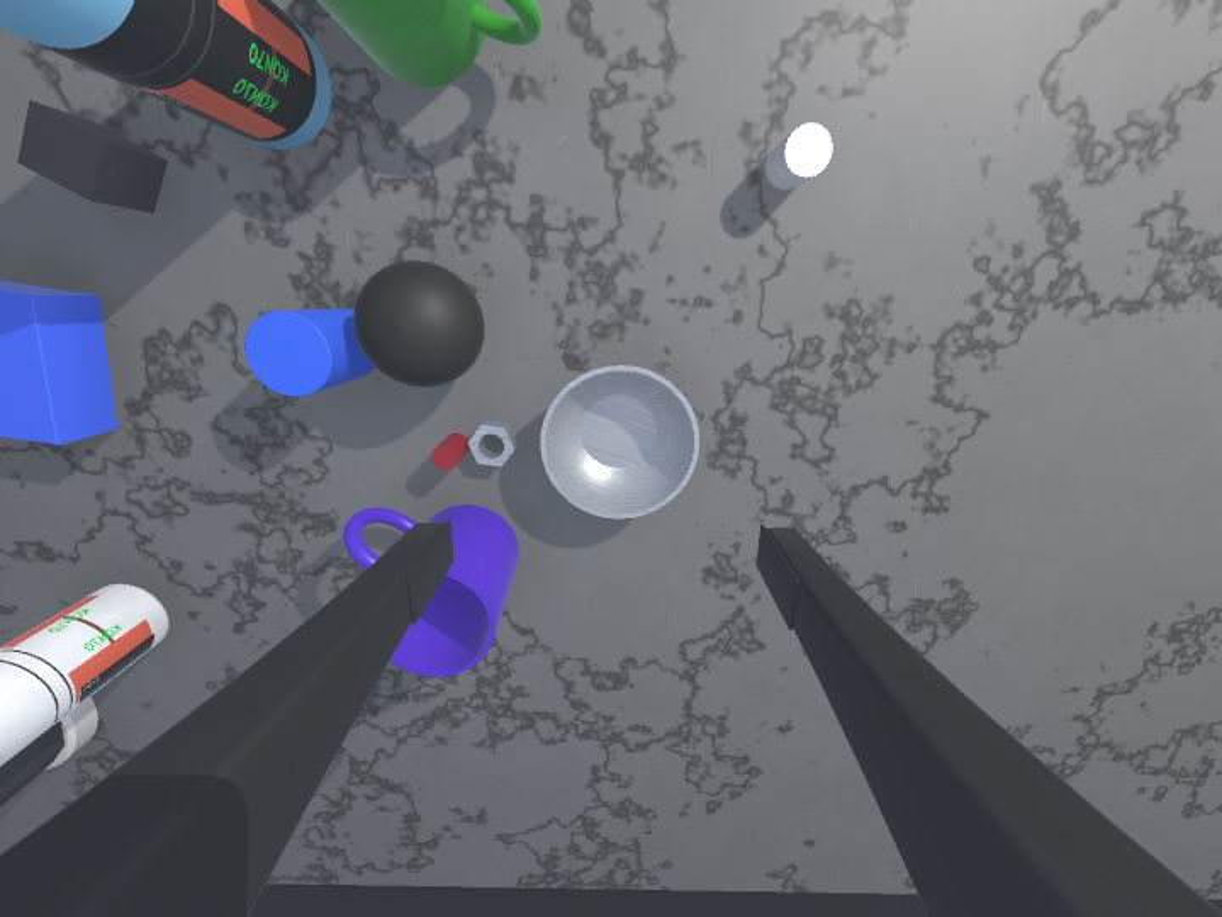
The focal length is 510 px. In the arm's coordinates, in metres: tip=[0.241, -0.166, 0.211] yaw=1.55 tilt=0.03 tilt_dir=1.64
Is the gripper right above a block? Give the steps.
Block: pixel (90, 158)
Going straight down, the gripper lands at: (602, 388)
Offset right in the picture ≈ -0.249 m
Offset up in the picture ≈ 0.114 m
Picture right, in the arm's axes = (cos(yaw), sin(yaw)) = (cos(1.55), sin(1.55)) = (0.021, 1.000)
Picture up, in the arm's axes = (-sin(yaw), cos(yaw)) = (-1.000, 0.021)
Move = offset right * picture right + offset up * picture up = -0.249 * (0.021, 1.000) + 0.114 * (-1.000, 0.021) = (-0.119, -0.247) m
Target = tip + move = (0.241, -0.166) + (-0.119, -0.247) = (0.122, -0.413) m
Length of the move = sqrt((-0.119)^2 + (-0.247)^2) = 0.274 m
Lined up (within 0.02 m)? 0.274 >= 0.02, so no
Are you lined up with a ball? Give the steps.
Ball: pixel (418, 323)
Going straight down, the gripper lands at: (602, 388)
Offset right in the picture ≈ -0.090 m
Offset up in the picture ≈ 0.039 m
Picture right, in the arm's axes = (cos(yaw), sin(yaw)) = (cos(1.55), sin(1.55)) = (0.021, 1.000)
Picture up, in the arm's axes = (-sin(yaw), cos(yaw)) = (-1.000, 0.021)
Move = offset right * picture right + offset up * picture up = -0.090 * (0.021, 1.000) + 0.039 * (-1.000, 0.021) = (-0.041, -0.089) m
Target = tip + move = (0.241, -0.166) + (-0.041, -0.089) = (0.200, -0.255) m
Length of the move = sqrt((-0.041)^2 + (-0.089)^2) = 0.098 m
Lined up (within 0.02 m)? 0.098 >= 0.02, so no
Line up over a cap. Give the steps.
Cap: pixel (450, 450)
Going straight down, the gripper lands at: (602, 388)
Offset right in the picture ≈ -0.090 m
Offset up in the picture ≈ -0.036 m
Picture right, in the arm's axes = (cos(yaw), sin(yaw)) = (cos(1.55), sin(1.55)) = (0.021, 1.000)
Picture up, in the arm's axes = (-sin(yaw), cos(yaw)) = (-1.000, 0.021)
Move = offset right * picture right + offset up * picture up = -0.090 * (0.021, 1.000) + (-0.036) * (-1.000, 0.021) = (0.034, -0.091) m
Target = tip + move = (0.241, -0.166) + (0.034, -0.091) = (0.275, -0.257) m
Length of the move = sqrt(0.034^2 + (-0.091)^2) = 0.097 m
Lined up before moving (within 0.02 m)? 0.097 >= 0.02, so no
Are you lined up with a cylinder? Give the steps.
Cylinder: pixel (304, 350)
Going straight down, the gripper lands at: (602, 388)
Offset right in the picture ≈ -0.149 m
Offset up in the picture ≈ 0.026 m
Picture right, in the arm's axes = (cos(yaw), sin(yaw)) = (cos(1.55), sin(1.55)) = (0.021, 1.000)
Picture up, in the arm's axes = (-sin(yaw), cos(yaw)) = (-1.000, 0.021)
Move = offset right * picture right + offset up * picture up = -0.149 * (0.021, 1.000) + 0.026 * (-1.000, 0.021) = (-0.029, -0.148) m
Target = tip + move = (0.241, -0.166) + (-0.029, -0.148) = (0.212, -0.314) m
Length of the move = sqrt((-0.029)^2 + (-0.148)^2) = 0.151 m
Lined up (within 0.02 m)? 0.151 >= 0.02, so no
